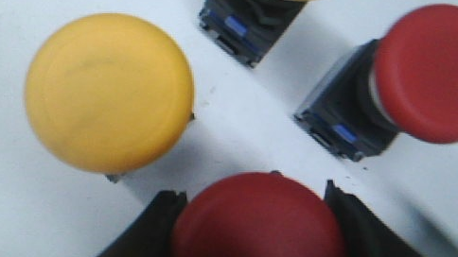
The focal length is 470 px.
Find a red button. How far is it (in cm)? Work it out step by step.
Location: (441, 59)
Endpoints: (441, 5), (441, 142)
Size in pixels = 142 - 5 = 137 px
Real size ≈ 3.7 cm
Distance from the camera = focal length · real size / size in pixels = 470 · 3.7 / 137 = 12.7 cm
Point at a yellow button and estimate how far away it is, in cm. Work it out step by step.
Location: (109, 91)
Endpoints: (51, 151), (167, 35)
Size in pixels = √((167 - 51)² + (151 - 35)²) = 164 px
Real size ≈ 3.8 cm
Distance from the camera = focal length · real size / size in pixels = 470 · 3.8 / 164 = 10.9 cm
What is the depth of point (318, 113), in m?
0.17
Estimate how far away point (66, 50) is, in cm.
10.6
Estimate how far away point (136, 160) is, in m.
0.11
